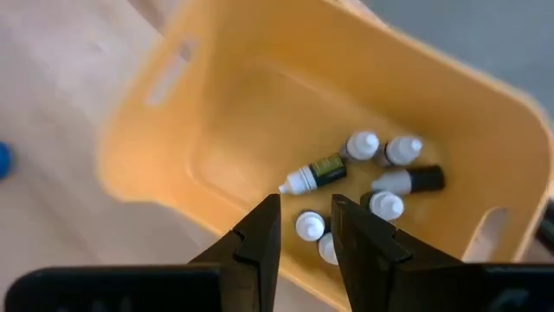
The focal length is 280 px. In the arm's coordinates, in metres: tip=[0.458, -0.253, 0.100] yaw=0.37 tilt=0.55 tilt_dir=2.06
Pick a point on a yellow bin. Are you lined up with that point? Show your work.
Yellow bin: at (260, 112)
Spot straight below the gripper: (305, 206)
Gap right in the picture ≈ -0.035 m
Gap up in the picture ≈ 0.071 m
Picture right, in the arm's axes = (cos(yaw), sin(yaw)) = (cos(0.37), sin(0.37)) = (0.932, 0.362)
Picture up, in the arm's axes = (-sin(yaw), cos(yaw)) = (-0.362, 0.932)
Move = gap right · picture right + gap up · picture up = -0.035 · (0.932, 0.362) + 0.071 · (-0.362, 0.932) = (-0.058, 0.054) m
Target = tip + move = (0.458, -0.253) + (-0.058, 0.054) = (0.400, -0.199) m
Length of the move = √((-0.058)² + 0.054²) = 0.079 m
Lined up (within 0.02 m)? 0.079 ≥ 0.02, so no
